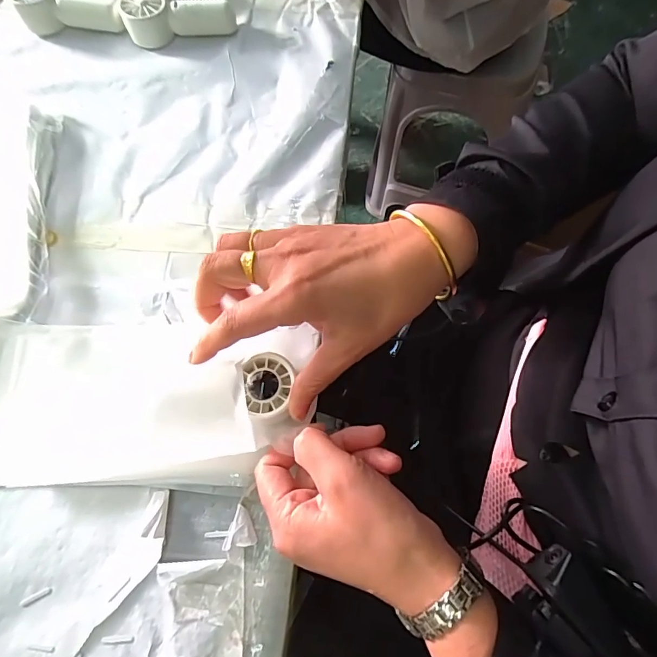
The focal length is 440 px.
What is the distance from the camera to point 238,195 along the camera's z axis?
0.393 m

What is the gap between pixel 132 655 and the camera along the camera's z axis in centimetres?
28.7

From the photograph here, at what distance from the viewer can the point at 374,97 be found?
52.45 inches

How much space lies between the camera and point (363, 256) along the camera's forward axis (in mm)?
252

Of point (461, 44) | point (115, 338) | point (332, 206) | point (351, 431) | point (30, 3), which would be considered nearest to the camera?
point (351, 431)

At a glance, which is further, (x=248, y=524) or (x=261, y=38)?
(x=261, y=38)

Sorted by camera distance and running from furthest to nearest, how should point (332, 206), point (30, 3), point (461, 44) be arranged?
point (461, 44) → point (30, 3) → point (332, 206)

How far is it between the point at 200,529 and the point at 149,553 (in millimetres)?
34

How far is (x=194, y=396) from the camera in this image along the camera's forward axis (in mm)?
301

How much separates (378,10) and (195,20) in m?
0.360

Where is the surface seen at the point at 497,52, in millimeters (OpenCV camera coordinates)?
(297, -486, 738)

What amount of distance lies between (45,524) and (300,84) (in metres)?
0.431

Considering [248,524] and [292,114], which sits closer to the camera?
[248,524]

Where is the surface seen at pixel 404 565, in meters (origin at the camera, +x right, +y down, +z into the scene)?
(0.039, 0.120, 0.226)

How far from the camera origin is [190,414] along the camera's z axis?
0.985 ft

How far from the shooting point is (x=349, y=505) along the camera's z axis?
0.235 m

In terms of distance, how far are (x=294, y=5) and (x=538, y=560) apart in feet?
1.835

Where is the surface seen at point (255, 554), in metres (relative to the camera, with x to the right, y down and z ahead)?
(-0.048, 0.152, 0.301)

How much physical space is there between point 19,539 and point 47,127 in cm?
35.1

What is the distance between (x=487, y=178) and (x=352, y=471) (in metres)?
0.194

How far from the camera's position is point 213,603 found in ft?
0.962

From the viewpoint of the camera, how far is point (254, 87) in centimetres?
43.5

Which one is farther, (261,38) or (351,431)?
(261,38)
